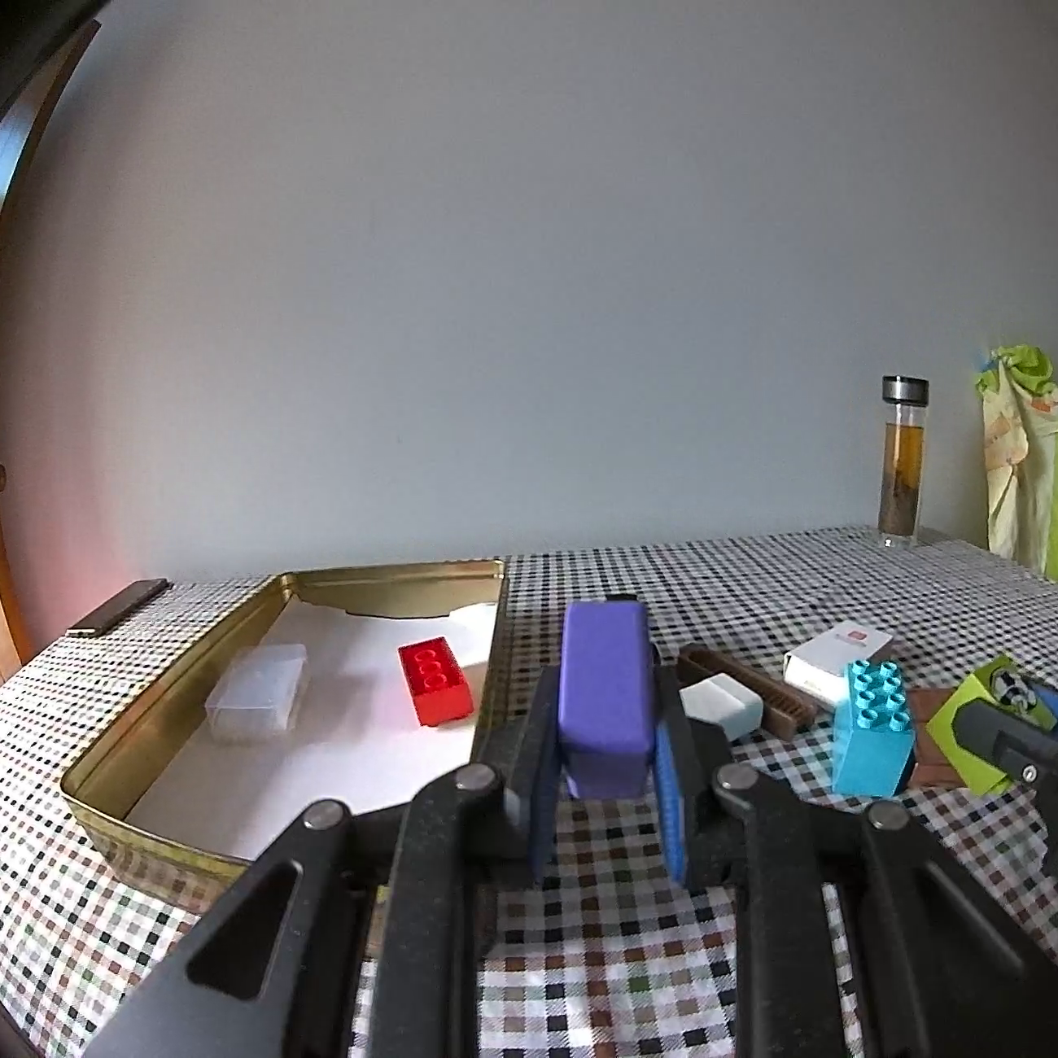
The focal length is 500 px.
If your gaze crosses the photo side to side and lands on the turquoise brick at (873,725) later than the purple block at (607,674), which edge is it heading toward, left or right?
Answer:
right
Approaching the turquoise brick at (873,725) to sweep it apart from the purple block at (607,674): come at it from the right or left, in camera terms?
Answer:
left
A robot ignoring depth compares the image sizes of the turquoise brick at (873,725) and the purple block at (607,674). Would it underestimate or overestimate the true size of the purple block at (607,674) relative to the turquoise brick at (873,725)?
Answer:
overestimate
Flicking between left and right images of a stereo camera here, which would appear to jump less: the purple block at (607,674) or the turquoise brick at (873,725)?
Answer:
the turquoise brick
